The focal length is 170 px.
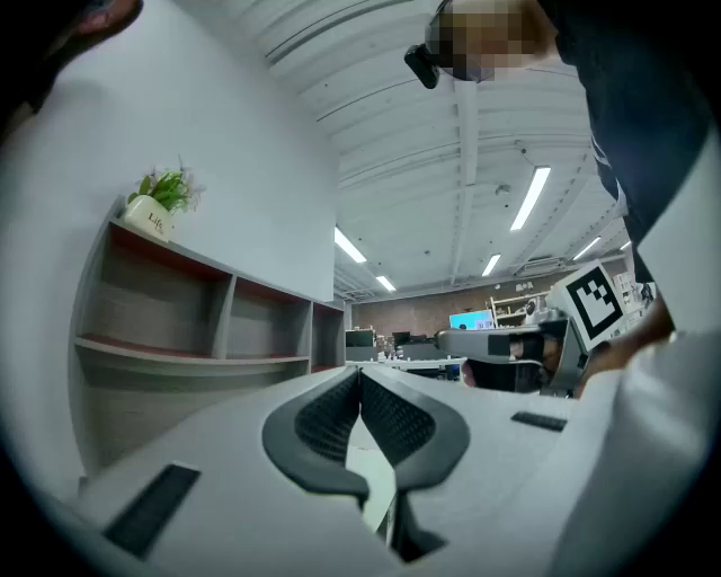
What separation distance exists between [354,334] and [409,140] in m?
2.89

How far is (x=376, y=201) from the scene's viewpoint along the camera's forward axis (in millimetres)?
2308

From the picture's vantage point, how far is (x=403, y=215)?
2612 mm

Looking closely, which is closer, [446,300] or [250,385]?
[250,385]

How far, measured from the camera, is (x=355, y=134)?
54.34 inches

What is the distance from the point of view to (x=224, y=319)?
330 mm

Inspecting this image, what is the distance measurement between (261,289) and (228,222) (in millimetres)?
269

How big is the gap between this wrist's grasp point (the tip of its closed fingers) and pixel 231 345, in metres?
0.53

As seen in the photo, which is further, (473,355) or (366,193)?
(366,193)

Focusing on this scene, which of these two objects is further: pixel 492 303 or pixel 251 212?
pixel 492 303

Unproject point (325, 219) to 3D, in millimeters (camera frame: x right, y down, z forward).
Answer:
(-236, -466, 1112)

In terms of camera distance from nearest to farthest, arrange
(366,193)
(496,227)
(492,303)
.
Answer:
(366,193)
(496,227)
(492,303)

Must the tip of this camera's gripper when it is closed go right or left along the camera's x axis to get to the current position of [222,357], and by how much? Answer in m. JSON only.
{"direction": "left", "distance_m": 0.314}

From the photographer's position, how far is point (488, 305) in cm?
438.0

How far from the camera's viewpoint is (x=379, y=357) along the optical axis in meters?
2.86

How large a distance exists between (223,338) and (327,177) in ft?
4.50

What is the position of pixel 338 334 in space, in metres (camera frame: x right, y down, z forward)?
(-0.103, 0.237, 0.823)

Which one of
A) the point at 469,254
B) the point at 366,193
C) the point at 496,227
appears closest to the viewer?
the point at 366,193

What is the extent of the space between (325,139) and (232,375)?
190.4 cm

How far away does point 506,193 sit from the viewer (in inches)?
70.26

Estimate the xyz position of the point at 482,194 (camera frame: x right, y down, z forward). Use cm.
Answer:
(185.1, -138.7, 203.4)

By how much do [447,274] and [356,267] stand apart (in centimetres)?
276.2

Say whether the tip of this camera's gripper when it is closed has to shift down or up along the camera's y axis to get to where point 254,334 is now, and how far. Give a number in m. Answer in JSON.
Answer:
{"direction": "down", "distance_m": 0.110}

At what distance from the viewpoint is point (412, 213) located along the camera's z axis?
257.0cm

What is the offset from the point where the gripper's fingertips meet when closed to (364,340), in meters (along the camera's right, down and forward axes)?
(0.080, 0.887, 2.746)

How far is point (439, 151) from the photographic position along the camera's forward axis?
5.021ft

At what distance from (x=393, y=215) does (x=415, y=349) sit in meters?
2.26
